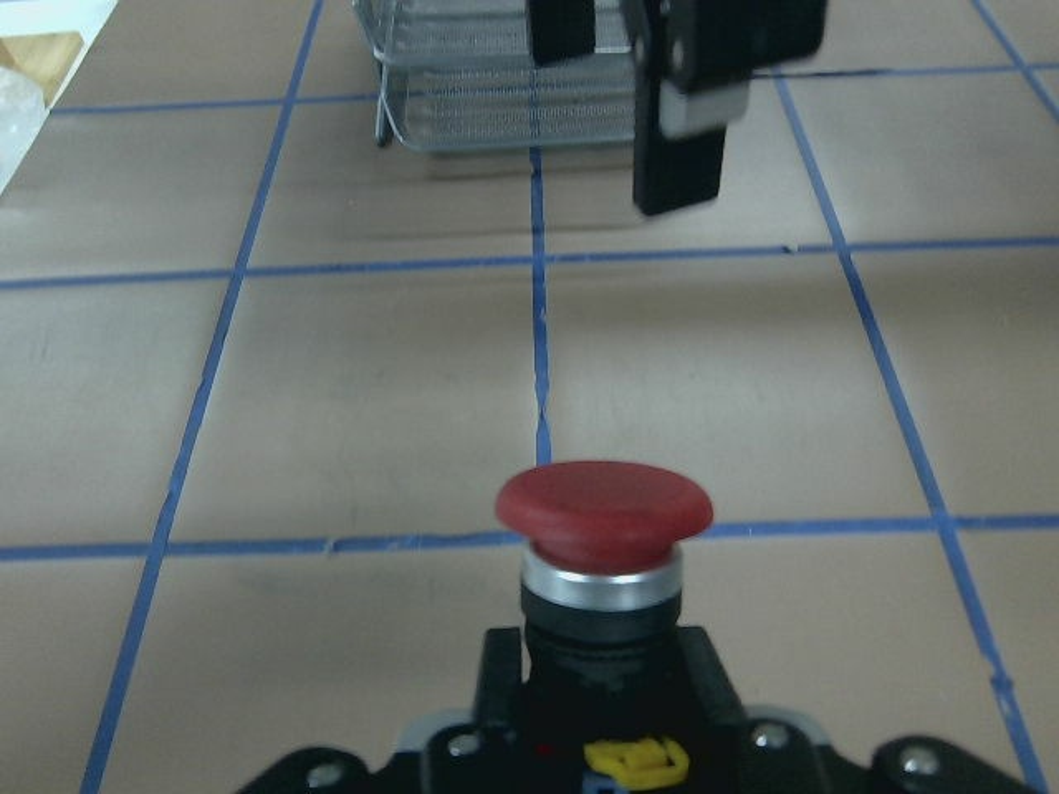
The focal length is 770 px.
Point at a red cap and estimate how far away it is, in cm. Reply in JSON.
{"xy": [598, 516], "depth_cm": 12.6}
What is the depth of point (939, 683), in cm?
40.8
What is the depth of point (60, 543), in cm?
47.6
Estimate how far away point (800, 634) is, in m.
0.427
